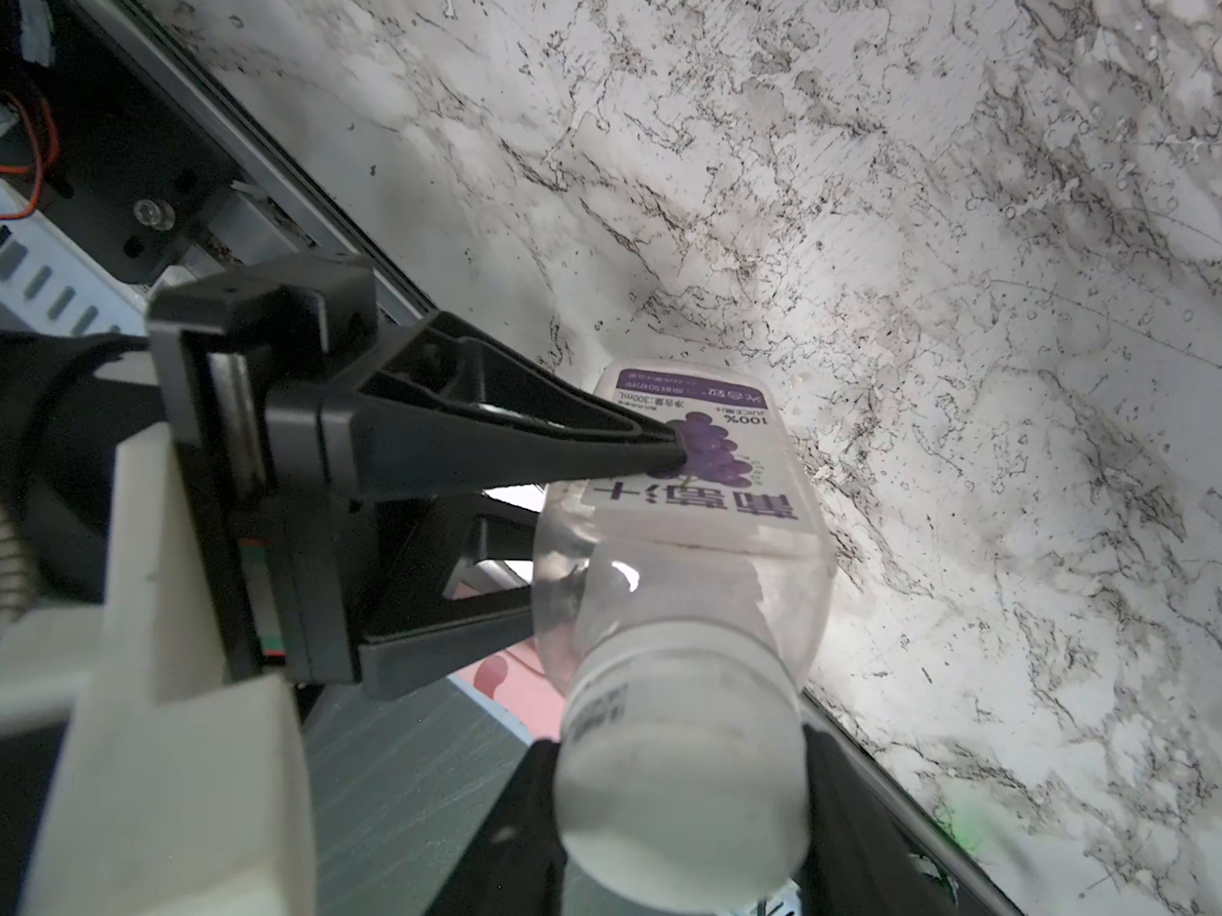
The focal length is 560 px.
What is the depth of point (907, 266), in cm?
27.2
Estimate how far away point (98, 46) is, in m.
0.223
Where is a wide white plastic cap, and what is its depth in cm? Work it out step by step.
Pixel: (684, 773)
Edges: (557, 769), (805, 764)
Apparent size = sqrt((805 - 557)^2 + (769 - 764)^2) = 248 px
Real size ≈ 3.6 cm
Depth = focal length * real size / apparent size = 560 * 3.6 / 248 = 8.1 cm
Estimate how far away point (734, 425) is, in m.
0.180
